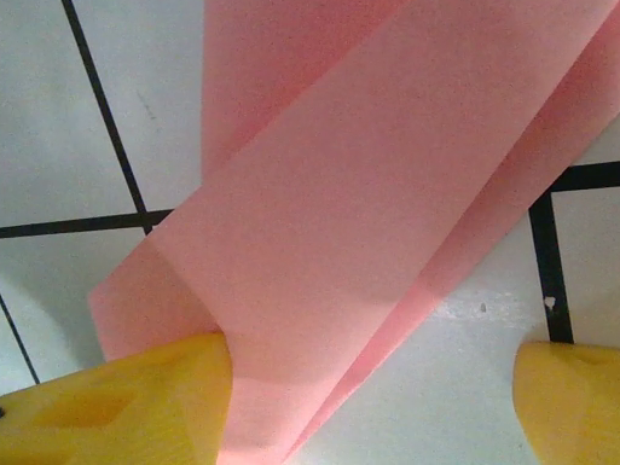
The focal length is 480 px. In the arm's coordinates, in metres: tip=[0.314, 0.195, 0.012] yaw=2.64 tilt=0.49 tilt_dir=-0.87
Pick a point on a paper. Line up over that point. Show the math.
Paper: at (410, 71)
Where the gripper would land: (388, 343)
Error right in the image ~ 0.008 m
Error up in the image ~ 0.054 m
Image right, in the arm's axes = (cos(yaw), sin(yaw)) = (cos(2.64), sin(2.64)) = (-0.877, 0.481)
Image up, in the arm's axes = (-sin(yaw), cos(yaw)) = (-0.481, -0.877)
Move = error right * image right + error up * image up = 0.008 * (-0.877, 0.481) + 0.054 * (-0.481, -0.877) = (-0.033, -0.044) m
New position = tip + move = (0.314, 0.195) + (-0.033, -0.044) = (0.281, 0.151) m
Length of the move = sqrt((-0.033)**2 + (-0.044)**2) = 0.055 m
Lined up before moving (within 0.02 m)? 0.055 >= 0.02, so no
